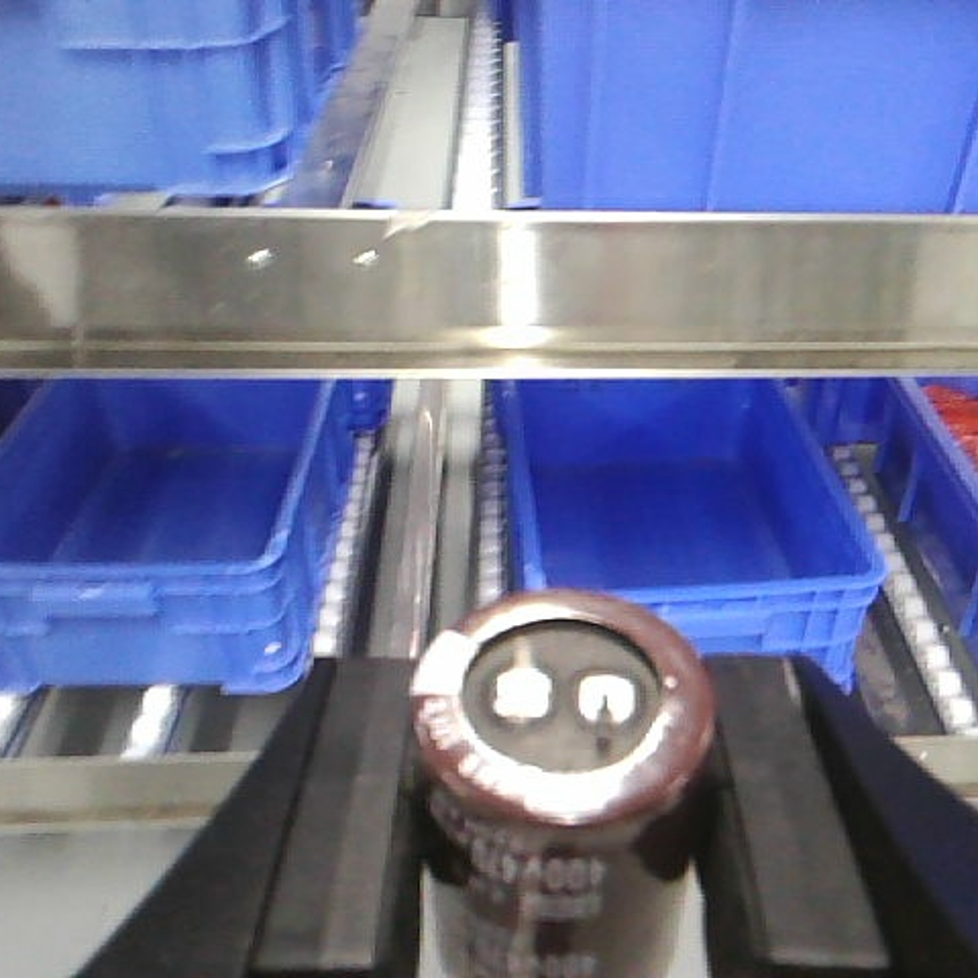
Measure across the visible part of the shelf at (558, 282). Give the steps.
Actual size ≈ 9.3 cm
Edges: (558, 214), (558, 371)
Apparent size = 371 − 214 = 157 px
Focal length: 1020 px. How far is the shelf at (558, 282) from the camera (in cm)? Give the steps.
Depth = focal length × actual size / apparent size = 1020 × 9.3 / 157 = 60.4 cm
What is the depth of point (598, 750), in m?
0.093
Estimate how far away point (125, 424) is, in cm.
123.1
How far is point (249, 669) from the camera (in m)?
0.975
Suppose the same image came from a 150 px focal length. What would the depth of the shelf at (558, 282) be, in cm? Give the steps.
Depth = focal length × actual size / apparent size = 150 × 9.3 / 157 = 8.9 cm
